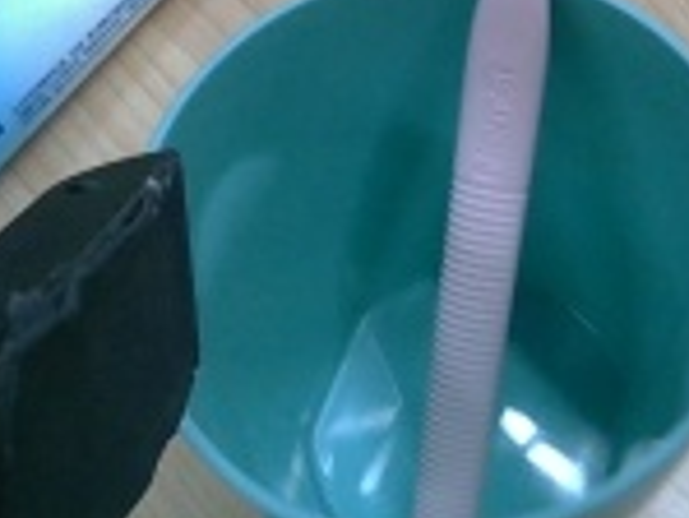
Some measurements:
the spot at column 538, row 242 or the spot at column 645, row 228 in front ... the spot at column 645, row 228
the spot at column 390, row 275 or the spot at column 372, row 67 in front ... the spot at column 372, row 67
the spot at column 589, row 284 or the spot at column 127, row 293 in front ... the spot at column 127, row 293
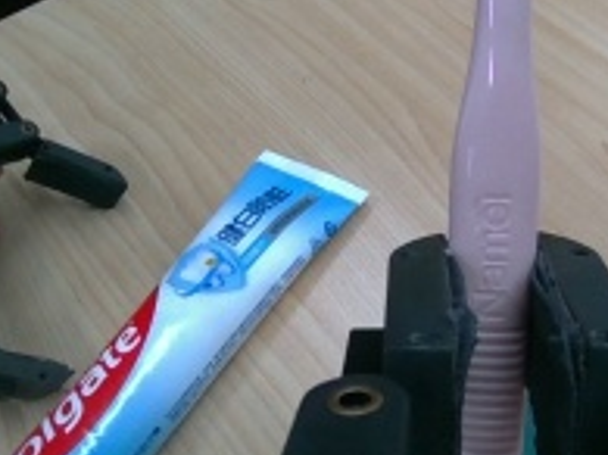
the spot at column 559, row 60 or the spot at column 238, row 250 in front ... the spot at column 238, row 250
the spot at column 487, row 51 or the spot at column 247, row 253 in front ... the spot at column 487, row 51
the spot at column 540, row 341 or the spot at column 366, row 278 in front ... the spot at column 540, row 341
